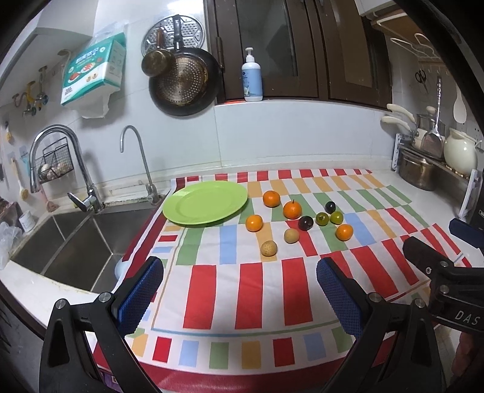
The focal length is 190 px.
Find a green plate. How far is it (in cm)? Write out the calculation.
Pixel: (204, 202)
Edge pixels: (163, 211), (247, 194)
Apparent size = √((247 - 163)² + (211 - 194)²) = 86 px
True size ≈ 21.6 cm
Distance = focal length × true size / apparent size = 190 × 21.6 / 86 = 47.7 cm
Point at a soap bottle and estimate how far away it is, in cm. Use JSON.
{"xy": [251, 70], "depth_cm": 45.2}
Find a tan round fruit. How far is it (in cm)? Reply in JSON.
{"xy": [269, 247], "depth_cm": 29.7}
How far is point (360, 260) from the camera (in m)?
0.258
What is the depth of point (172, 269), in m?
0.291
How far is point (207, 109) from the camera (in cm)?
51.2
